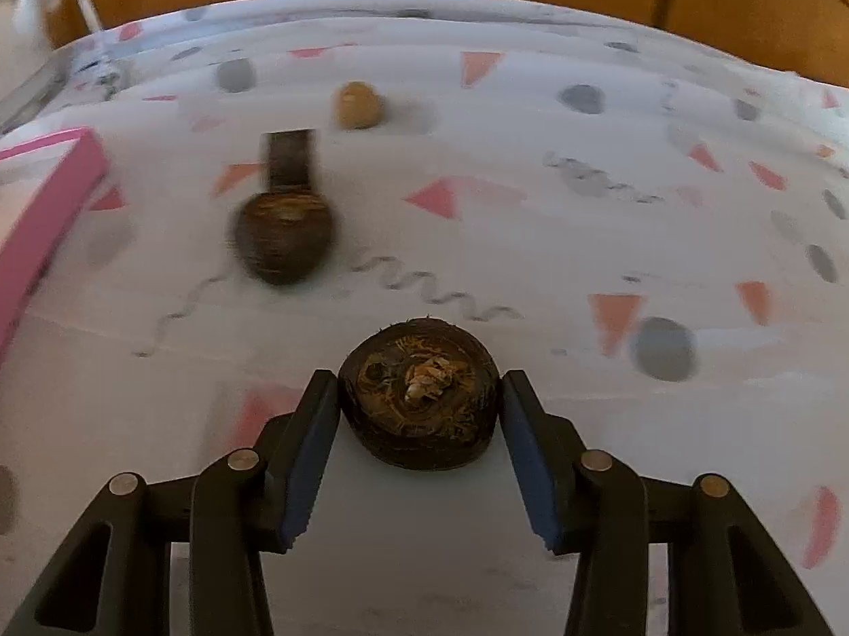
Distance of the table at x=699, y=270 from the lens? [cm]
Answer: Around 16.5 cm.
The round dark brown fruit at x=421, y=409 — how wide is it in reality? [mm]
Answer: The round dark brown fruit at x=421, y=409: about 43 mm.
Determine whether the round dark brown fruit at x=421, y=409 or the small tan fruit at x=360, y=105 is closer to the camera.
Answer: The round dark brown fruit is closer.
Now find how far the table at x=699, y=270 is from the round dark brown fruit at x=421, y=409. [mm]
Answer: roughly 150 mm
